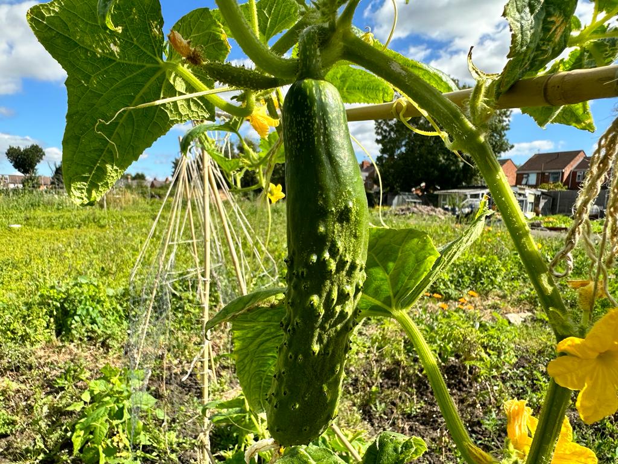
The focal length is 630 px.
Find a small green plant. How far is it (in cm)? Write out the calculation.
Pixel: (83, 310)
Edge pixels: (39, 296), (125, 323)
Size in the image = √((125 − 39)² + (323 − 296)²) = 90 px
Physical size ≈ 50.0 cm
Depth = focal length × physical size / size in the image = 630 × 50.0 / 90 = 350.0 cm
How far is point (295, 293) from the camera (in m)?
1.047
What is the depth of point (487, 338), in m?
3.062
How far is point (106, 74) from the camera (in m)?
1.233
